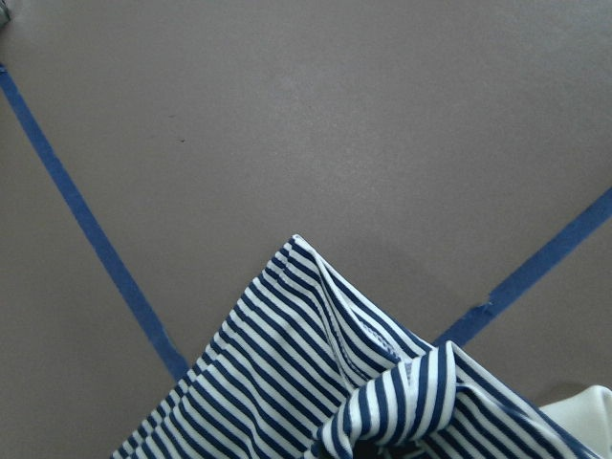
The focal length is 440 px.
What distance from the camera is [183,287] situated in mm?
235

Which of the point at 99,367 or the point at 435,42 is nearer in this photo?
the point at 99,367

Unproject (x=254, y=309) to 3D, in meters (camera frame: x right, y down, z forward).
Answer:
(-0.026, 0.040, 0.216)

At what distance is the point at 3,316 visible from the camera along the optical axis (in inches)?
9.74

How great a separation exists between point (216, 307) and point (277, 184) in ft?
0.25

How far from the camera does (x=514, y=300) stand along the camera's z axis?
20.3 centimetres

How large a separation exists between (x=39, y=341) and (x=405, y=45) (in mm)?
270

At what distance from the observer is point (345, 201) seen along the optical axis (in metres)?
0.24

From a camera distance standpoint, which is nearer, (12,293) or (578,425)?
(578,425)

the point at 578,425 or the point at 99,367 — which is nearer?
the point at 578,425

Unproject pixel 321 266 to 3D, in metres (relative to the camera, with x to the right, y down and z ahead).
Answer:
(0.007, 0.018, 0.212)

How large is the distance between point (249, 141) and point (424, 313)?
0.14m

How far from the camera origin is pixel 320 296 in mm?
209

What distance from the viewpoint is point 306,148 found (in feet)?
0.84

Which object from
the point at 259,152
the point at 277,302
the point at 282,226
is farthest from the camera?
the point at 259,152

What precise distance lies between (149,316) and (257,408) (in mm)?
77

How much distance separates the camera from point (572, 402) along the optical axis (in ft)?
0.57

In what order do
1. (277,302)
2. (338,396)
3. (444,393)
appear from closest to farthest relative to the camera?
(444,393) → (338,396) → (277,302)

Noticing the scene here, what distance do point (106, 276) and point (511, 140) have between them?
0.761 ft

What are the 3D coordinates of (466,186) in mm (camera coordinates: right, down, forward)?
(82, -21, 229)

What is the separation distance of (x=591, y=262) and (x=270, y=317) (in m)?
0.15

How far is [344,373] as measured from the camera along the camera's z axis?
7.68 inches

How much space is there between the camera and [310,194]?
0.798ft
